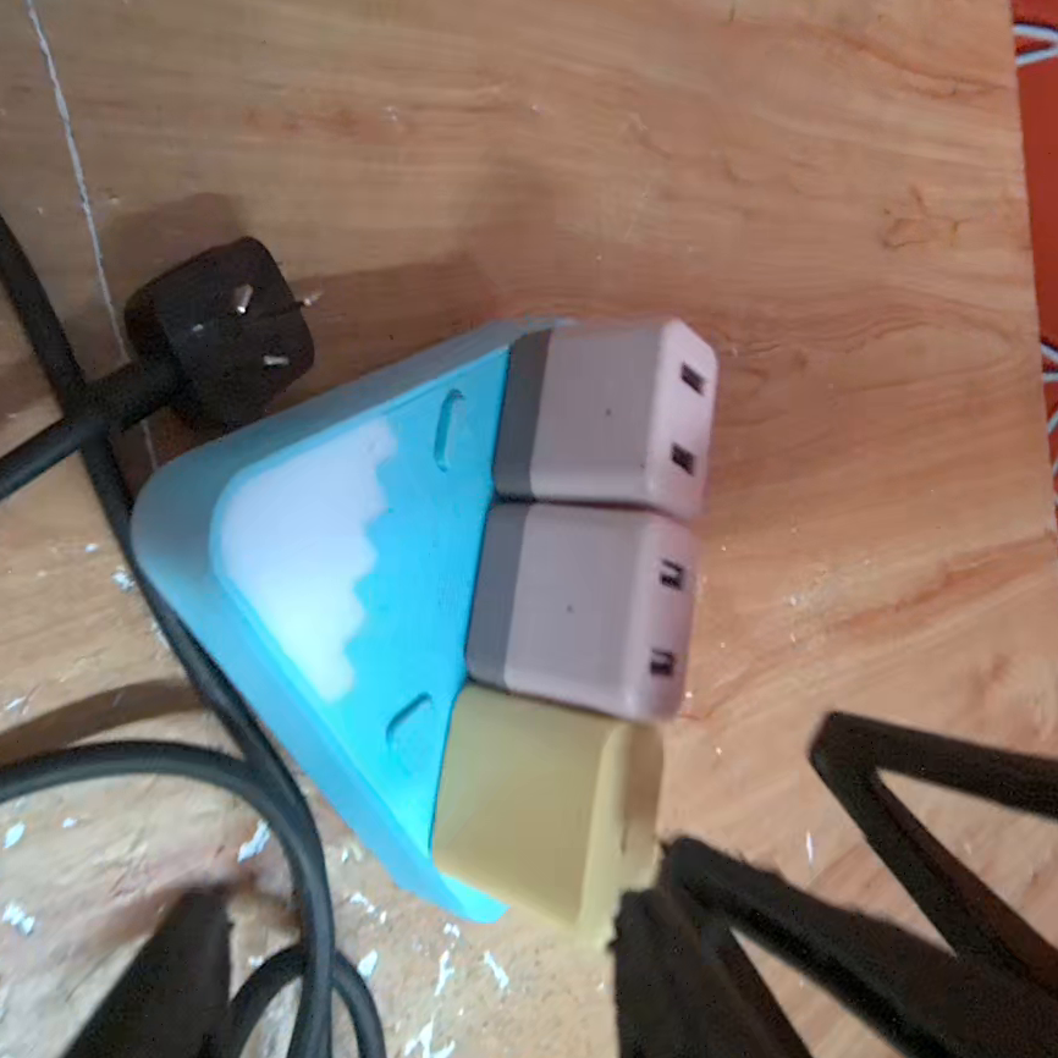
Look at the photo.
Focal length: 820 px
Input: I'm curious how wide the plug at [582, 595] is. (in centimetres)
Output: approx. 4.9 centimetres
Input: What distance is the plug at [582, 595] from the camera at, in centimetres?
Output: approx. 18.2 centimetres
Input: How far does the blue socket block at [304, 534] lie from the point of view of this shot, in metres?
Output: approx. 0.168 metres
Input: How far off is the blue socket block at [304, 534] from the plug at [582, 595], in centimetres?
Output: approx. 6.3 centimetres
